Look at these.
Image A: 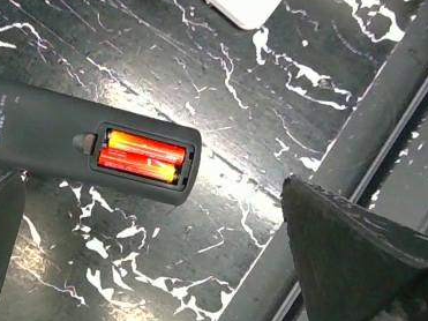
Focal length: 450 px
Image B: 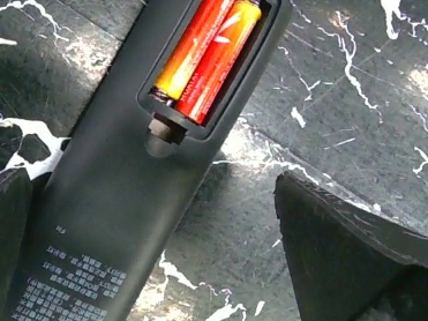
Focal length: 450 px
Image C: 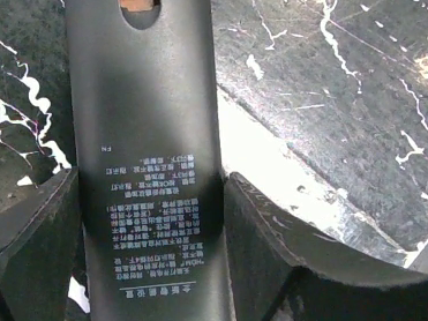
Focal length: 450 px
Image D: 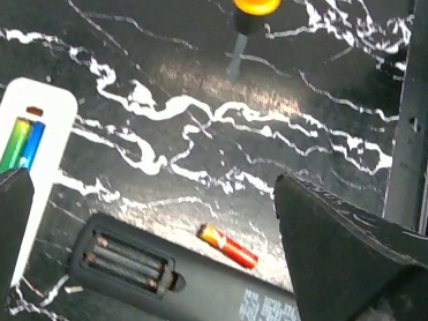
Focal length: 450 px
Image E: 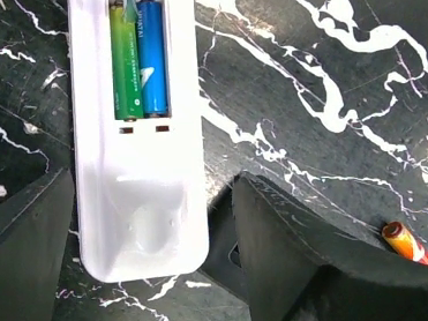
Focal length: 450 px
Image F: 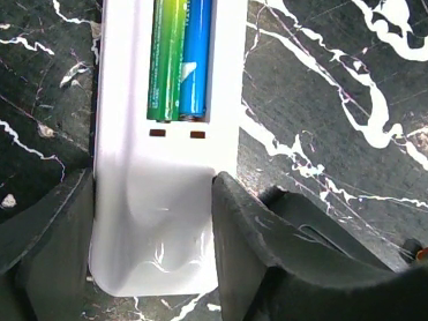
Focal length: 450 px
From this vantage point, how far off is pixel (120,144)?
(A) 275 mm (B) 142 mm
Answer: B
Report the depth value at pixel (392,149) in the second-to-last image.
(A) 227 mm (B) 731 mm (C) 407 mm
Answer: A
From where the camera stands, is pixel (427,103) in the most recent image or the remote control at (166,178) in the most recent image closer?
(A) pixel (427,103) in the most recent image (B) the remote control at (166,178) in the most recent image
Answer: B
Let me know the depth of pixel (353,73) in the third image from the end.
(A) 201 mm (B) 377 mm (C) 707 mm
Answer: B
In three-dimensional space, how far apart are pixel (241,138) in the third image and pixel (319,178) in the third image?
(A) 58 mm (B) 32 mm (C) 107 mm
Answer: B
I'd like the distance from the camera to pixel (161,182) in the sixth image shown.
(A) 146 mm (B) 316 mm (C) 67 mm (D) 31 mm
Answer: A
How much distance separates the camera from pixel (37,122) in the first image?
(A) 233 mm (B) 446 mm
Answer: A
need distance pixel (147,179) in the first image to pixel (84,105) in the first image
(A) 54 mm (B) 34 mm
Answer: A
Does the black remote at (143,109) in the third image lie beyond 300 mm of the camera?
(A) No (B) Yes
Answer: A
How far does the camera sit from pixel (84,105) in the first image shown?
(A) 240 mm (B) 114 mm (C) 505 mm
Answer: A
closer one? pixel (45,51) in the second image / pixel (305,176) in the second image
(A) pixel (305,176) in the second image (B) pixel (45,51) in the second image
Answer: B
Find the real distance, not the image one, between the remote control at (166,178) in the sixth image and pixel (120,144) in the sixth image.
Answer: 18 mm
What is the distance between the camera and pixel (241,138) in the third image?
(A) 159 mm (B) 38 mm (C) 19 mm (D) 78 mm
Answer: A
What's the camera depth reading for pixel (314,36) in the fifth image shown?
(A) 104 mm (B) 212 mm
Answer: B
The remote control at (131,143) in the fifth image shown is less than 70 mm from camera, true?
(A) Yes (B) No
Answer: B
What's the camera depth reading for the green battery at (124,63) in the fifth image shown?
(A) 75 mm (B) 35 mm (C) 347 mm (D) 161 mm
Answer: D
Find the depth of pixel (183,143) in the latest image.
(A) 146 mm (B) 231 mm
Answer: A
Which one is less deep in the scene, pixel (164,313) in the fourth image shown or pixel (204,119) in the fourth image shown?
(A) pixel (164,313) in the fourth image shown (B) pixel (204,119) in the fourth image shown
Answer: A
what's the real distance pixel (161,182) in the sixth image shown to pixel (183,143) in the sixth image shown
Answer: 14 mm
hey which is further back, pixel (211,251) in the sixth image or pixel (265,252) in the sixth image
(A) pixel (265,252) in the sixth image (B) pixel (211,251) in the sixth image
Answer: B
